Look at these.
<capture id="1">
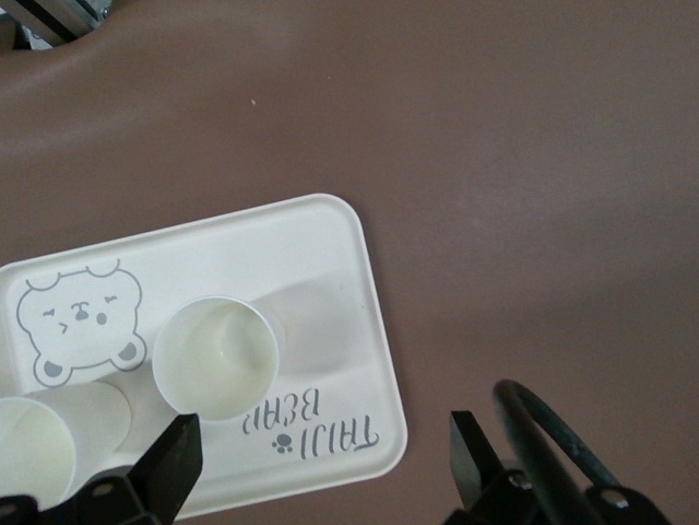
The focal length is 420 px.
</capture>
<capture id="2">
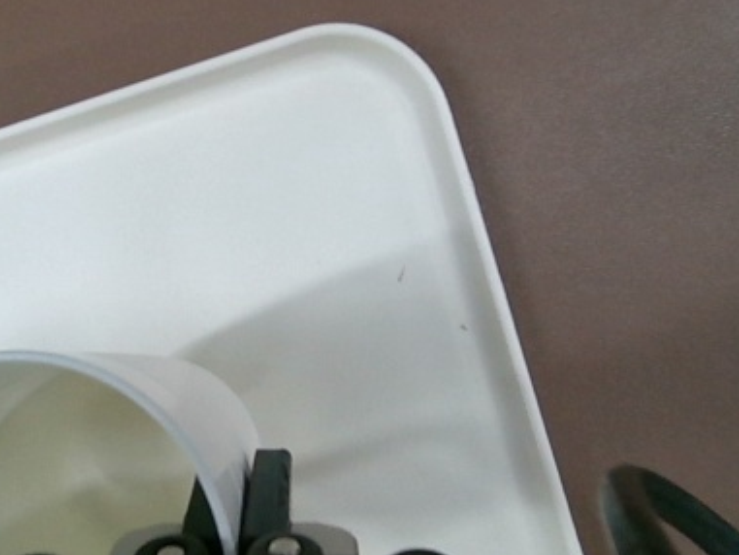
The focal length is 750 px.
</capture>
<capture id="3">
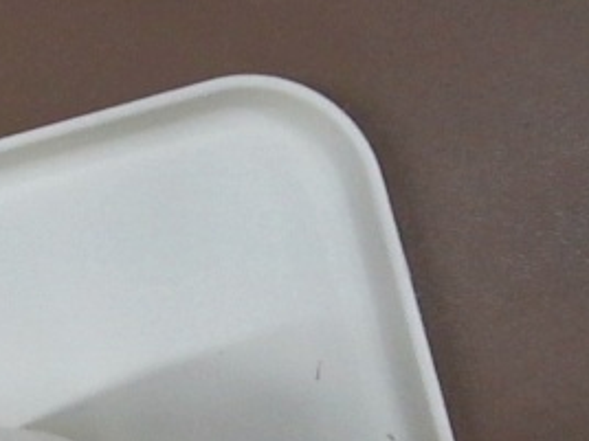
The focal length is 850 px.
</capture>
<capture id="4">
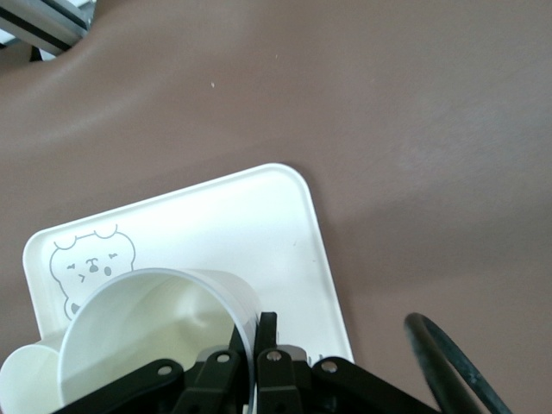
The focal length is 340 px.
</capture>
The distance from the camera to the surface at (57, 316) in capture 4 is 349 millimetres.
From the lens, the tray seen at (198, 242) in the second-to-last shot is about 213 millimetres away.
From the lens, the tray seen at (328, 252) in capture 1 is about 333 millimetres away.
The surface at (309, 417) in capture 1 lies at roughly 329 millimetres from the camera.
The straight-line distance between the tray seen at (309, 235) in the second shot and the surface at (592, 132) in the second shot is 86 millimetres.
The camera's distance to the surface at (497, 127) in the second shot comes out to 220 millimetres.
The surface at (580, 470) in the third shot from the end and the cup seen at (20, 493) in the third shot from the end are 149 millimetres apart.
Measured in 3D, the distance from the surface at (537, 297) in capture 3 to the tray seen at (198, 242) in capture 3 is 83 millimetres.
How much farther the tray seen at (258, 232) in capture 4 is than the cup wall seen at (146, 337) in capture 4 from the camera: 134 millimetres.
